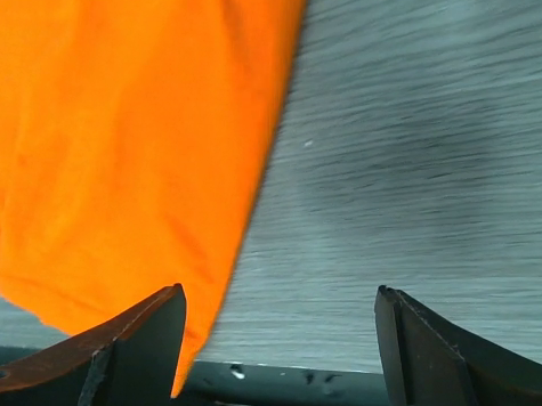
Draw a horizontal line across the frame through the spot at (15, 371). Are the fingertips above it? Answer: yep
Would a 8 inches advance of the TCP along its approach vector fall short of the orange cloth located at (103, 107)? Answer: nope
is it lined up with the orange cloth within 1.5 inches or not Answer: nope
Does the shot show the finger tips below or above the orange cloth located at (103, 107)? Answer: below
